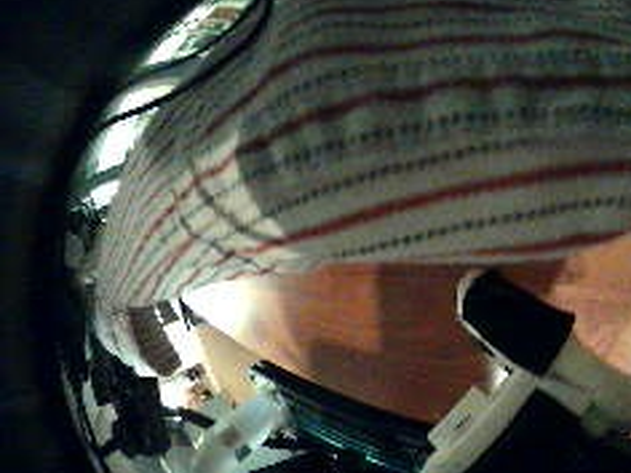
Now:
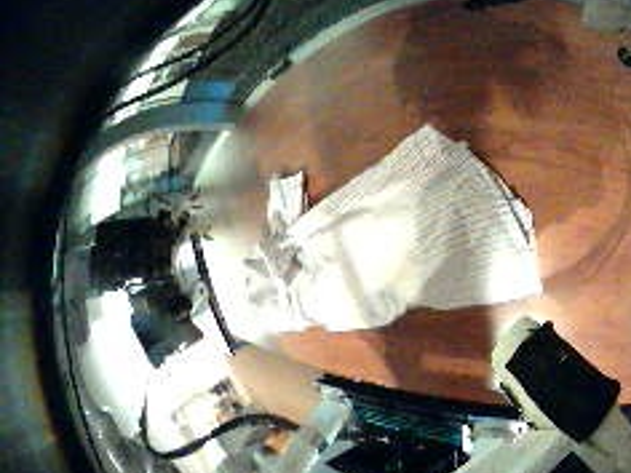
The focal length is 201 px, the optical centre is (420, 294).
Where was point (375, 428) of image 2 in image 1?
[314, 440]
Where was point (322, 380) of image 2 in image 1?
[257, 368]
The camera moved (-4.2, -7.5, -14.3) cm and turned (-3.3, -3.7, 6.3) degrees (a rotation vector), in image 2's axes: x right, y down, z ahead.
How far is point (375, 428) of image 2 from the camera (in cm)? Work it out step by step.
In image 1: (314, 440)
Lens distortion: too large to triangulate
Estimated depth: about 54.6 cm
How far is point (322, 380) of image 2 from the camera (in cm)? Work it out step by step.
In image 1: (257, 368)
Lens distortion: too large to triangulate
Estimated depth: about 55.7 cm
